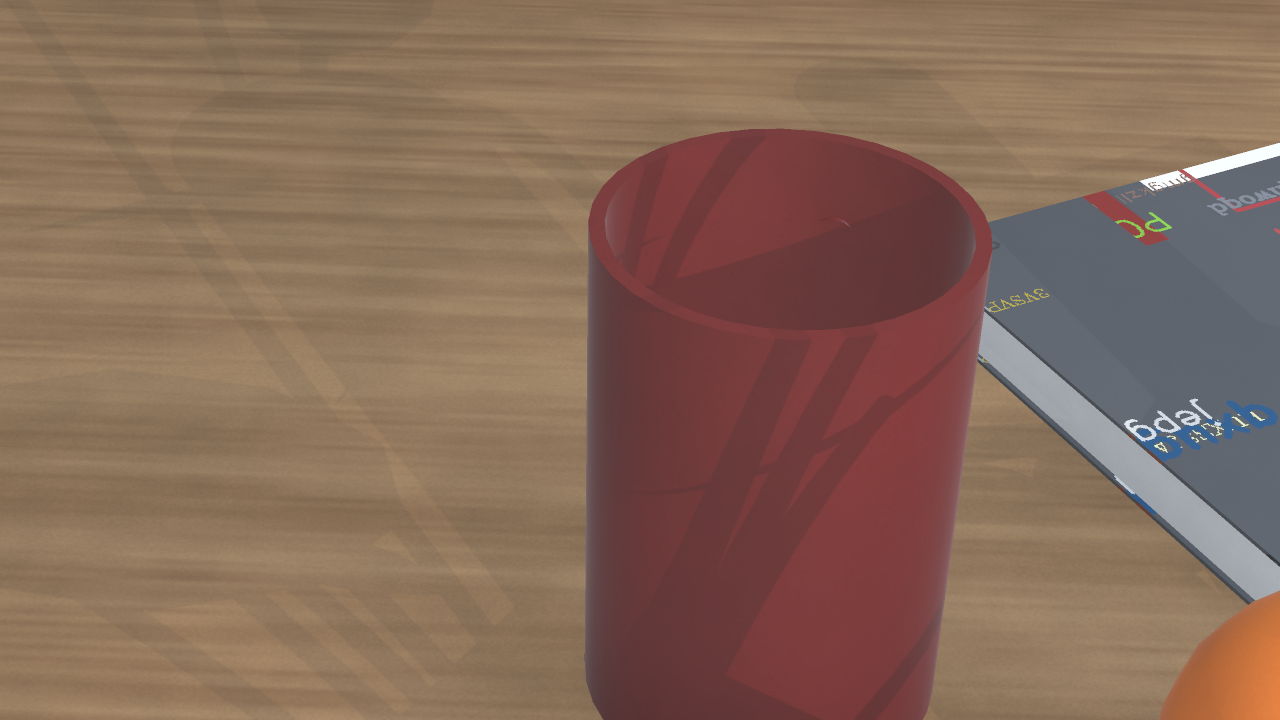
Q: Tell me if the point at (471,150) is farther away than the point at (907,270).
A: yes
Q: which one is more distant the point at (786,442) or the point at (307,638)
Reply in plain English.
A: Looks like the point at (307,638).
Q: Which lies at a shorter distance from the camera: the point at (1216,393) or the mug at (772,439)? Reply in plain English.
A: The mug at (772,439), by the look of it.
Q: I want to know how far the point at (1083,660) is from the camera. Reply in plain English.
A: I'd say 0.452 m.
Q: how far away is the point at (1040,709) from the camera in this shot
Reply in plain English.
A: Looks like 0.439 m.
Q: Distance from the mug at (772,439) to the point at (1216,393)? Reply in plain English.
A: I get 0.177 m.
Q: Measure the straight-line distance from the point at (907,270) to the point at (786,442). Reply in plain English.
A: That's roughly 0.064 m.
